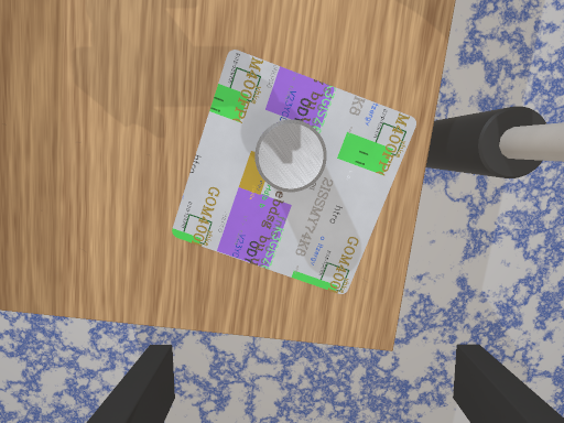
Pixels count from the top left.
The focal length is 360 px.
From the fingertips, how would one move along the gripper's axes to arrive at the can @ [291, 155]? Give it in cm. left: 0.3, up: 7.4 and forward: 25.9
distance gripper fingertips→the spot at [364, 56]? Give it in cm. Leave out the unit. 42.7
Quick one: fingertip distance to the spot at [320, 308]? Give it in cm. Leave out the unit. 40.3
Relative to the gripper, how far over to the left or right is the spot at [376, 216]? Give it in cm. right: 11.5
